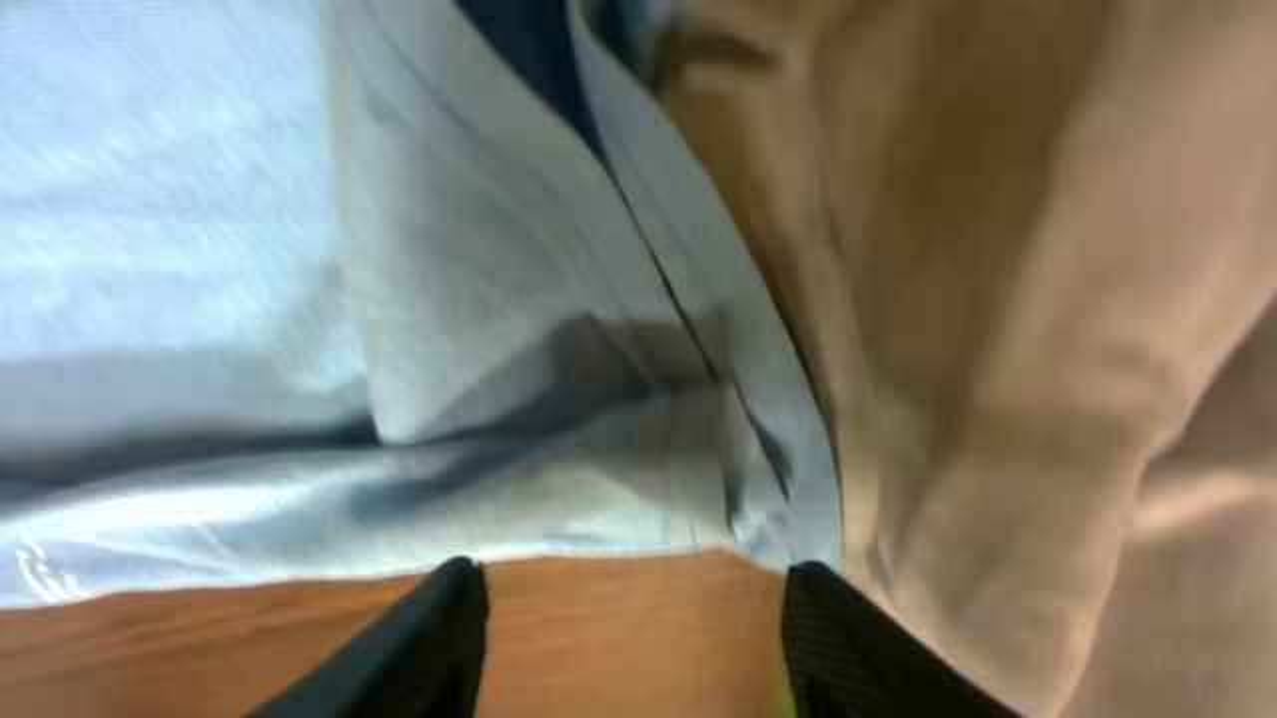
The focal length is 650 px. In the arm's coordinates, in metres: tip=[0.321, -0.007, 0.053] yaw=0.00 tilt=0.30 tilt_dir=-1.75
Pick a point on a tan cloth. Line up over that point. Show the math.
Tan cloth: pixel (990, 160)
Going straight down, the gripper lands at: (646, 381)
Gap right in the picture ≈ 0.041 m
Gap up in the picture ≈ 0.056 m
Picture right, in the arm's axes = (cos(yaw), sin(yaw)) = (cos(0.00), sin(0.00)) = (1.000, 0.000)
Picture up, in the arm's axes = (-sin(yaw), cos(yaw)) = (0.000, 1.000)
Move = gap right × picture right + gap up × picture up = 0.041 × (1.000, 0.000) + 0.056 × (0.000, 1.000) = (0.041, 0.056) m
Goal = tip + move = (0.321, -0.007) + (0.041, 0.056) = (0.362, 0.049) m
Distance to move = √(0.041² + 0.056²) = 0.069 m
Lined up before moving (within 0.02 m)? 0.069 ≥ 0.02, so no
